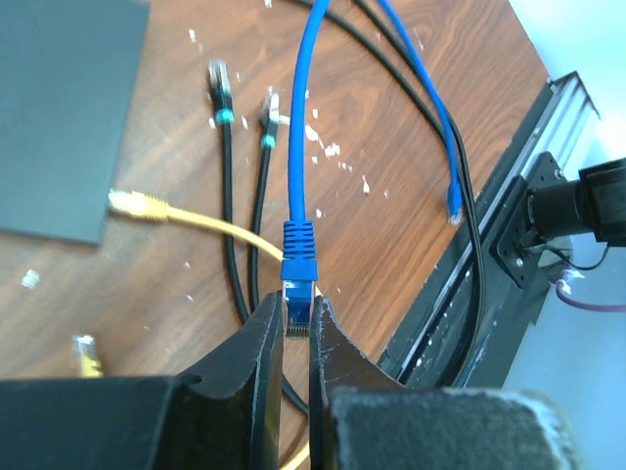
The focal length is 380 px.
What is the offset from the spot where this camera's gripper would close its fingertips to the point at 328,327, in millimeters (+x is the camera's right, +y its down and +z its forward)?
(11, 0, -42)

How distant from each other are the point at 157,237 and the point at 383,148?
0.725 ft

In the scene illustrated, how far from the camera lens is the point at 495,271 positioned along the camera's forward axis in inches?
16.63

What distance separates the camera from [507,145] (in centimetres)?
48.2

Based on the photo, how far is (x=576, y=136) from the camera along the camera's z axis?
22.67 inches

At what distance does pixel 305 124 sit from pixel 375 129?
0.077 meters

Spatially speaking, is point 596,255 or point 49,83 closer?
point 49,83

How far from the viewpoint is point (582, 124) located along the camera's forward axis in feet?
1.941

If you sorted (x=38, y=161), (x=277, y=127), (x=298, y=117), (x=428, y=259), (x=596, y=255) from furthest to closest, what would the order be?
(x=596, y=255)
(x=428, y=259)
(x=277, y=127)
(x=38, y=161)
(x=298, y=117)

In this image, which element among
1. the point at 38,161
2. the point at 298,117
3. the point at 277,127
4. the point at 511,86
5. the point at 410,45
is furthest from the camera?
the point at 511,86

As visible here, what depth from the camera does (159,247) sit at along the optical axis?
0.248m

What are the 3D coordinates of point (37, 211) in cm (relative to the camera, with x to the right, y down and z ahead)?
(-14.7, -1.4, 19.6)

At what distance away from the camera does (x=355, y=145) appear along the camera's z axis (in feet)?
1.139

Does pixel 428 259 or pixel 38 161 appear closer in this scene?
pixel 38 161

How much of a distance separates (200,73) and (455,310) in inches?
12.44

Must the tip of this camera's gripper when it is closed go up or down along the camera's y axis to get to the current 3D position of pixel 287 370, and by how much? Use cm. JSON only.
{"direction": "down", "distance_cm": 7.4}

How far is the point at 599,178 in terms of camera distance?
377 millimetres

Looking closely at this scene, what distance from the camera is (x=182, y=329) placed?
0.248 m

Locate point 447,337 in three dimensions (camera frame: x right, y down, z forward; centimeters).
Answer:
(12.6, 9.7, 37.4)

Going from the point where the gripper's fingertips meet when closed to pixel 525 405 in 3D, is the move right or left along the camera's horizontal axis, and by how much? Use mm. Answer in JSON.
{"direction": "right", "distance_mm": 26}

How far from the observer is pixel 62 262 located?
0.718ft

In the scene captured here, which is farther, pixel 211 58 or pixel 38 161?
pixel 211 58

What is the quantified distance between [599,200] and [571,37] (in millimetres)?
345

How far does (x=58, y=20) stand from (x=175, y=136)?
8.7 cm

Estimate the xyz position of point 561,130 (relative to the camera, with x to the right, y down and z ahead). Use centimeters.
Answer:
(35.9, -15.9, 55.8)

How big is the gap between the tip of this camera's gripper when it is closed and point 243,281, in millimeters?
135

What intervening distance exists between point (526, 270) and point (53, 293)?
1.507ft
